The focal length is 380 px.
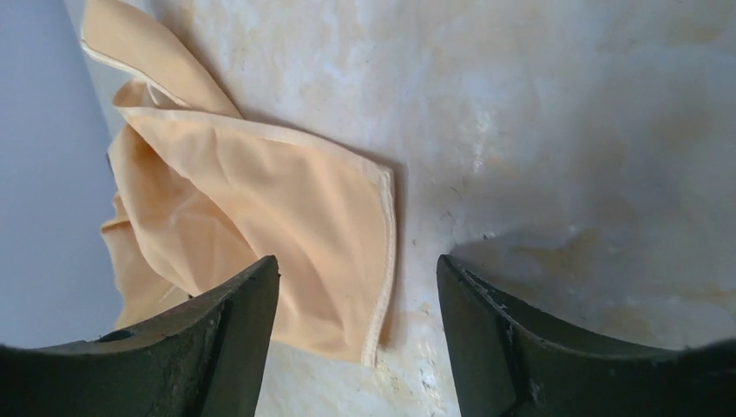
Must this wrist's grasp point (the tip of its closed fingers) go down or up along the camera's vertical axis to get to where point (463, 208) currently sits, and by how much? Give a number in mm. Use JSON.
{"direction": "up", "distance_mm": 22}

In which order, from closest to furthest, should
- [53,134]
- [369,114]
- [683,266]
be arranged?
1. [683,266]
2. [369,114]
3. [53,134]

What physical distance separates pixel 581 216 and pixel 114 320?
920 millimetres

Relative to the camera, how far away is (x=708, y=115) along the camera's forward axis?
3.10 inches

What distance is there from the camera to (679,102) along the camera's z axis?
82 millimetres

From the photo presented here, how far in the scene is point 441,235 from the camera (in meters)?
0.147

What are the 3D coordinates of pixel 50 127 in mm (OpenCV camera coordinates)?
(-588, -155, 686)

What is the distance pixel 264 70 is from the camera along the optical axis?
8.32 inches

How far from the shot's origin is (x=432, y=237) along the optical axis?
151mm

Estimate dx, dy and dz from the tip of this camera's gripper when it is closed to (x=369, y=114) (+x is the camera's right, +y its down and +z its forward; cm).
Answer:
(0.4, -6.1, 0.8)

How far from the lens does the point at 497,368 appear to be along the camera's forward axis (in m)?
0.084

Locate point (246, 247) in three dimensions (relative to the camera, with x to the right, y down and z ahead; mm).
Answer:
(-85, 25, 261)

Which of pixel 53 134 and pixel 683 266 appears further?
pixel 53 134

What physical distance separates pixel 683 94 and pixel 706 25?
0.013 m

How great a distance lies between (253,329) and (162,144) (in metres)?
0.218

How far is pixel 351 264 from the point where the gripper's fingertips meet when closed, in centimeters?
4.4

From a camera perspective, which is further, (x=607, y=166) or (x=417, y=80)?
(x=417, y=80)

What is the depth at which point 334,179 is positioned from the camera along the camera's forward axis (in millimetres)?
184

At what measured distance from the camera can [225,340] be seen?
0.089 m

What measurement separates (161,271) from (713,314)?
0.317 metres

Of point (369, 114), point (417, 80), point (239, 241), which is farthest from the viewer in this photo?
point (239, 241)

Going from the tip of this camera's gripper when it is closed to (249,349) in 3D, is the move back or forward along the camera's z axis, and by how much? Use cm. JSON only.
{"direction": "back", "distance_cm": 4.0}

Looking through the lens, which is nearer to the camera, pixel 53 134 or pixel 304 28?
pixel 304 28

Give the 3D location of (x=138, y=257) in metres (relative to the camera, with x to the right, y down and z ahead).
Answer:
(-0.207, 0.042, 0.336)

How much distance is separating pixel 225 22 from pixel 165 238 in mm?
162

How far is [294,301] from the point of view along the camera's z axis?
0.218 meters

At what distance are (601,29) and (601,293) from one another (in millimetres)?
70
